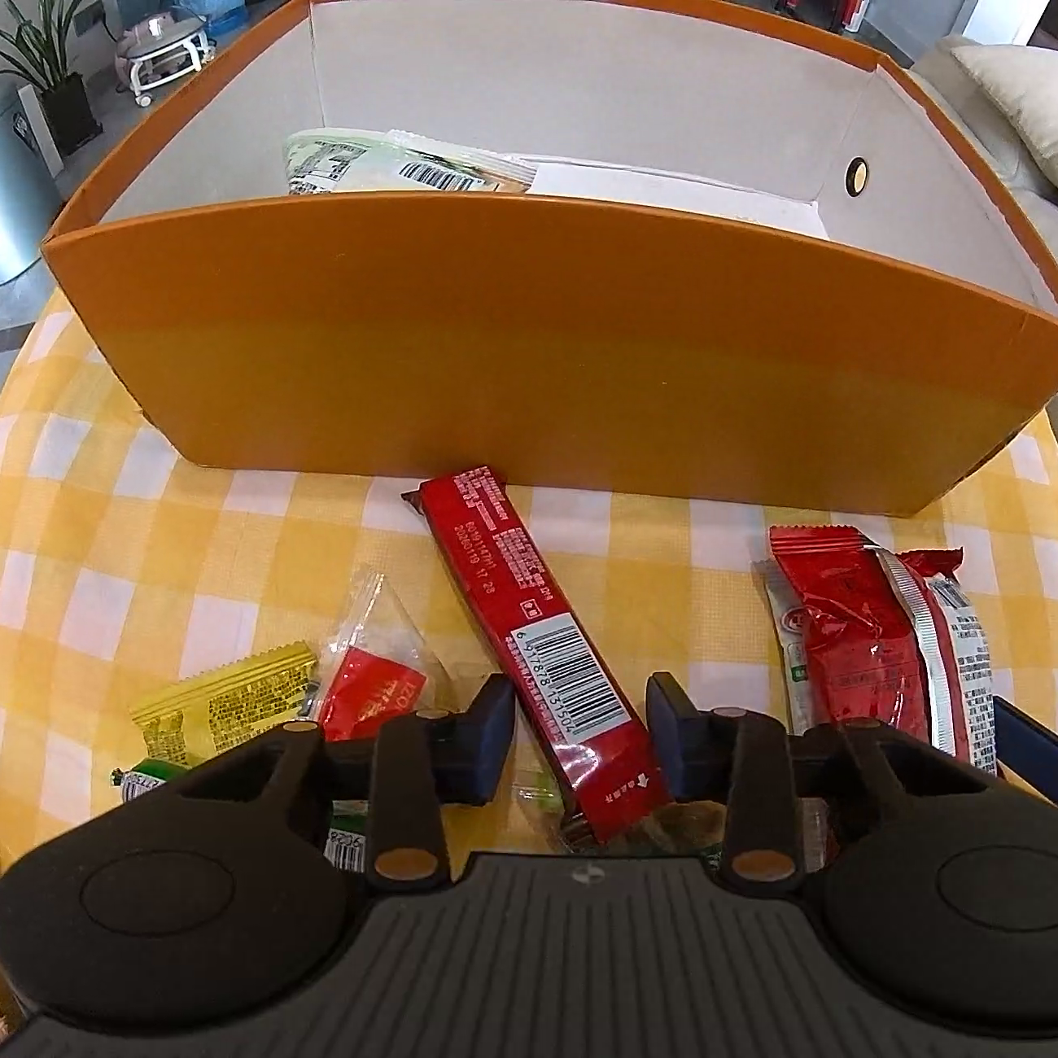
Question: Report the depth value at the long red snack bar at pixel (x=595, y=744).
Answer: approximately 0.14 m

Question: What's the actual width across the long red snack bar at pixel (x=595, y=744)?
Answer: approximately 0.02 m

